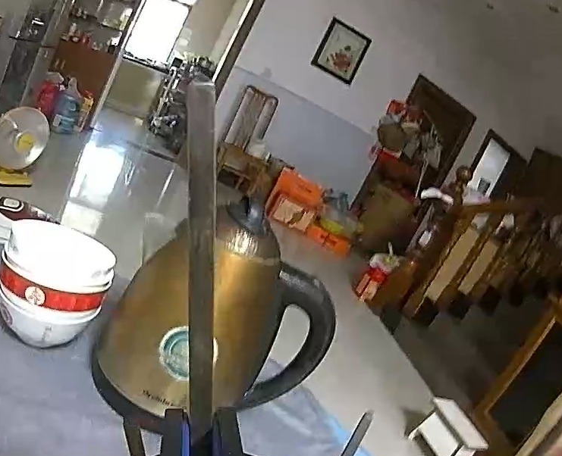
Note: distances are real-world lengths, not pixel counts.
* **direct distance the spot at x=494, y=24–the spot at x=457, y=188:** 254 centimeters
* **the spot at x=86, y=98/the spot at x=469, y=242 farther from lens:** the spot at x=86, y=98
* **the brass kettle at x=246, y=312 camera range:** 40 centimeters
